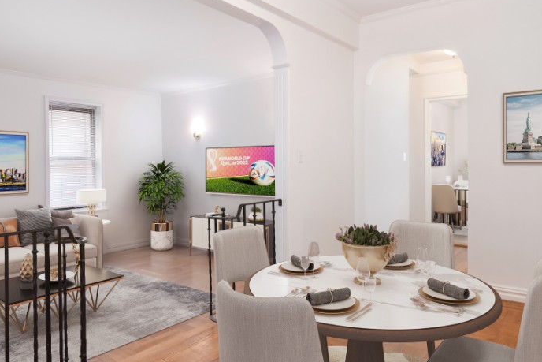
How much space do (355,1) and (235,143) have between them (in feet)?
10.2

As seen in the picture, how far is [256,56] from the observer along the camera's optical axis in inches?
208

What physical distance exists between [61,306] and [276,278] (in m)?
1.27

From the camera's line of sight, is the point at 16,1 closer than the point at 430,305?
No

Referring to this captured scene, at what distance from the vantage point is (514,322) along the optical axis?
3576mm

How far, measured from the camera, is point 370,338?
1462mm

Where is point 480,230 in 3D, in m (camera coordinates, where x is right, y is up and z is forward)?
(1.92, -0.46, 4.17)

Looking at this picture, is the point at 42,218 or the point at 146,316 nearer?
the point at 146,316

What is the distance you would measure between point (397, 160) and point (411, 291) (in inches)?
170

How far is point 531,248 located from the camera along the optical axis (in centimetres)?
397

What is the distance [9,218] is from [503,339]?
539cm

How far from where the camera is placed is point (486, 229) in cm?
415

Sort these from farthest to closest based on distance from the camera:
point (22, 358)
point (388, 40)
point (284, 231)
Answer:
point (388, 40), point (284, 231), point (22, 358)

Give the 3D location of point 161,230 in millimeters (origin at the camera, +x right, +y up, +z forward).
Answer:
(-1816, -819, 6940)

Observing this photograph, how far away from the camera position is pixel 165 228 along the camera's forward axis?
6.97 meters

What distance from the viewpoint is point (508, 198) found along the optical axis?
4.05 meters

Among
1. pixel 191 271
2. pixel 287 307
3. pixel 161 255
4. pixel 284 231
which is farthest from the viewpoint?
pixel 161 255

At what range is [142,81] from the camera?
254 inches

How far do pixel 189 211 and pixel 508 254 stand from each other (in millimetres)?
4811

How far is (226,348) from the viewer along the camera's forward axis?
53.9 inches

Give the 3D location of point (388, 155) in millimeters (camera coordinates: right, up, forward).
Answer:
(1510, 332, 5717)

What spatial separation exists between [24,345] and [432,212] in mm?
6659

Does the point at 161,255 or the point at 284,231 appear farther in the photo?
the point at 161,255
